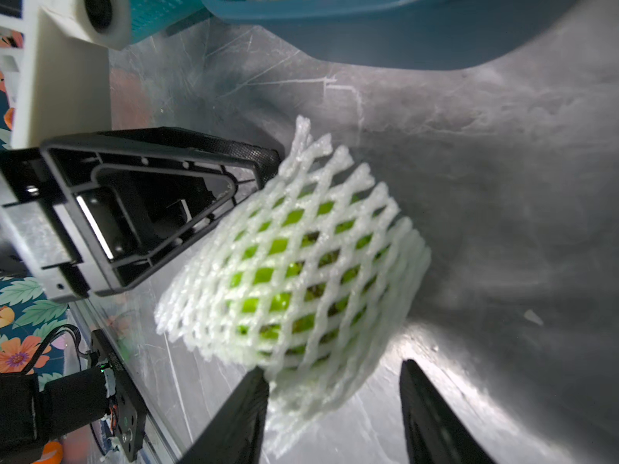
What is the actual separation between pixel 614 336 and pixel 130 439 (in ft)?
1.504

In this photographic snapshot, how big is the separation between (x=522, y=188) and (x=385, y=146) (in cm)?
6.2

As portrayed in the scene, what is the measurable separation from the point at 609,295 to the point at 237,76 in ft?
0.812

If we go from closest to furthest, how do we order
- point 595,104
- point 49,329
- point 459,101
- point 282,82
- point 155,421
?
1. point 595,104
2. point 459,101
3. point 282,82
4. point 155,421
5. point 49,329

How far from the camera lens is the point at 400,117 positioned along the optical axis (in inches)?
4.92

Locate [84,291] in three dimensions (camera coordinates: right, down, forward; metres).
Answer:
(-0.105, 0.026, 0.130)

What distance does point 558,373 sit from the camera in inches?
3.57

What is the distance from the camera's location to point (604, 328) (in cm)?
8.2

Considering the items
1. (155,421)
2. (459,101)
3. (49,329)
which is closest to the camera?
(459,101)

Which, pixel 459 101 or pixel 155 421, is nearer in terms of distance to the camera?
pixel 459 101

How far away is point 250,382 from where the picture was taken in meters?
0.081

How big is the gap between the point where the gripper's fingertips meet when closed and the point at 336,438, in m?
0.091

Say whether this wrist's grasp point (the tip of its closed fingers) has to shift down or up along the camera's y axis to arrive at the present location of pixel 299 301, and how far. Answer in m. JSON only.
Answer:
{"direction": "up", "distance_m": 0.027}

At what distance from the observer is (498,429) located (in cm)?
10.4

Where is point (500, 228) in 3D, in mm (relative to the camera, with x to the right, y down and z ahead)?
(78, -1, 100)

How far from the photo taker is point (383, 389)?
0.136 metres

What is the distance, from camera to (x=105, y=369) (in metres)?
0.394

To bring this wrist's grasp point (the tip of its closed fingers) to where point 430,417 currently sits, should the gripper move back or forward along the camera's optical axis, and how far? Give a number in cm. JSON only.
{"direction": "back", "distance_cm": 3.0}

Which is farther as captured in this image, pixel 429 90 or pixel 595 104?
pixel 429 90

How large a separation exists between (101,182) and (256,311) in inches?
3.42

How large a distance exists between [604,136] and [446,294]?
76 mm

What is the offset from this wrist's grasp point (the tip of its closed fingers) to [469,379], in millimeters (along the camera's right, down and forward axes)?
(62, 12, 14)

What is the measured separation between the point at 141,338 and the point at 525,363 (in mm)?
401

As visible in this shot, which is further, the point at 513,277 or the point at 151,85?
the point at 151,85

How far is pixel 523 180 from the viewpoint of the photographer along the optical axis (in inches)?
3.73

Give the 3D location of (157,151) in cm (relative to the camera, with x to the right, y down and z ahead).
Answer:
(-6.9, -3.4, 12.2)

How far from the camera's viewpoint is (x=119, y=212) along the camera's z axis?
0.404 ft
